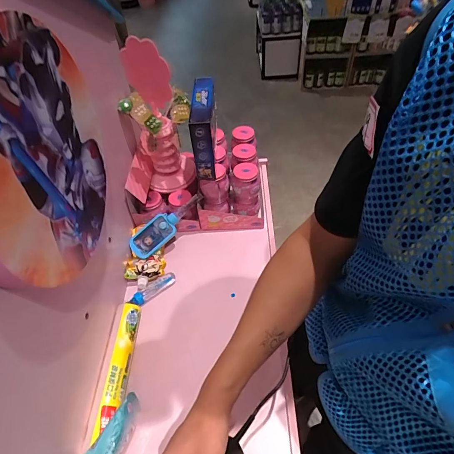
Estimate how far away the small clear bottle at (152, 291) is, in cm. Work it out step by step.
Edge pixels: (131, 303), (174, 274)
Real size ≈ 11.0 cm
Size in pixels = √((174 − 131)² + (303 − 274)²) = 52 px
Focal length ≈ 330 px
Depth = focal length × real size / size in pixels = 330 × 11.0 / 52 = 69.8 cm
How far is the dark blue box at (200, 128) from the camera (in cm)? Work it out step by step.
Edge pixels: (202, 77), (202, 179)
Real size ≈ 21.8 cm
Size in pixels = 179 − 77 = 102 px
Depth = focal length × real size / size in pixels = 330 × 21.8 / 102 = 70.5 cm
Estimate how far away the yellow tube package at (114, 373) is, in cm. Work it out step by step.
Edge pixels: (127, 302), (93, 444)
Real size ≈ 26.1 cm
Size in pixels = √((127 − 93)² + (444 − 302)²) = 146 px
Depth = focal length × real size / size in pixels = 330 × 26.1 / 146 = 59.0 cm
